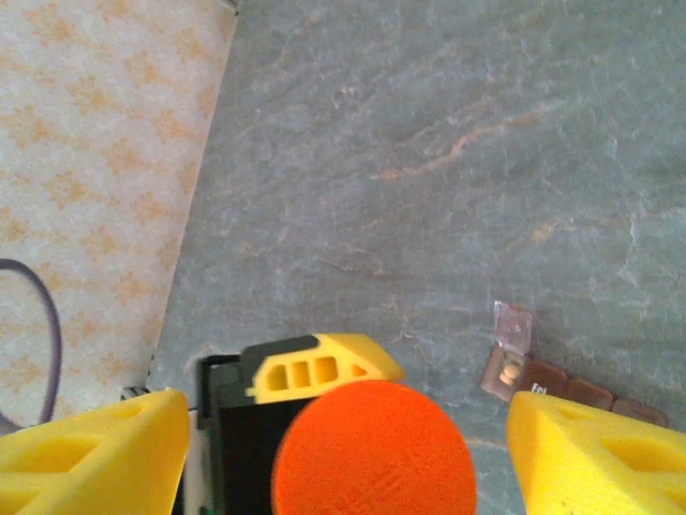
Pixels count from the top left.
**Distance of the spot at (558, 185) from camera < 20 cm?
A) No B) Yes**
A) No

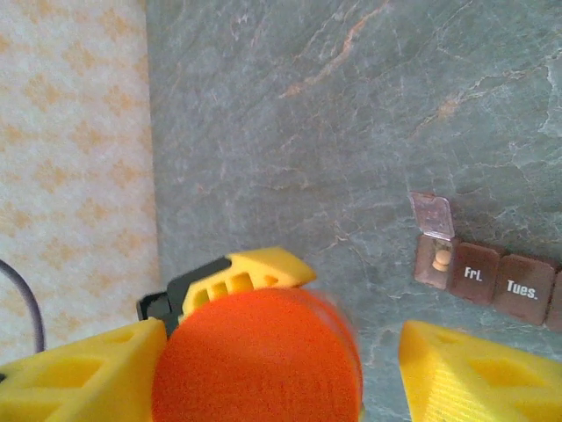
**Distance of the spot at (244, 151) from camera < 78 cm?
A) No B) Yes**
B) Yes

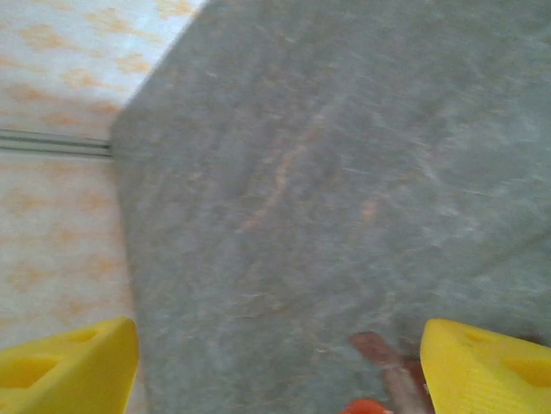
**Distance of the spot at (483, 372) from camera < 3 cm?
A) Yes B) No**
B) No

